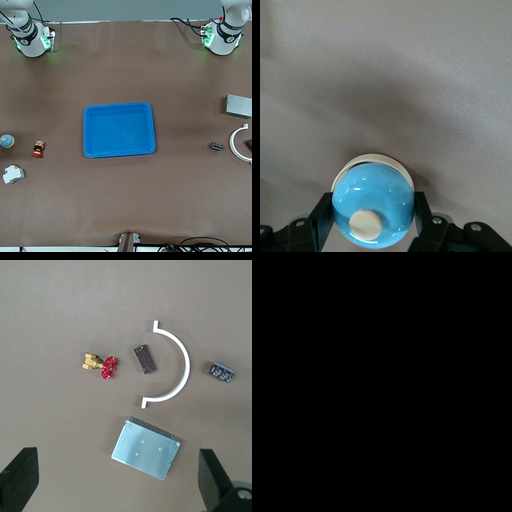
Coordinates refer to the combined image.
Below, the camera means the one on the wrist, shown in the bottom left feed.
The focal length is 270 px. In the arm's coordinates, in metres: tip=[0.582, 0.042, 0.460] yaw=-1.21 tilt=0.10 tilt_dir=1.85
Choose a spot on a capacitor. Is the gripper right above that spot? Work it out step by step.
Capacitor: pixel (146, 359)
Where the gripper would land: (151, 372)
Error right in the picture ~ -0.010 m
Error up in the picture ~ 0.030 m
Picture right, in the arm's axes = (cos(yaw), sin(yaw)) = (cos(-1.21), sin(-1.21)) = (0.353, -0.936)
Picture up, in the arm's axes = (-sin(yaw), cos(yaw)) = (0.936, 0.353)
Move = error right * picture right + error up * picture up = -0.010 * (0.353, -0.936) + 0.030 * (0.936, 0.353) = (0.025, 0.020) m
Target = tip + move = (0.582, 0.042) + (0.025, 0.020) = (0.607, 0.062) m
Distance to move = sqrt(0.025**2 + 0.020**2) = 0.032 m
Lined up (within 0.02 m)? 0.032 >= 0.02, so no
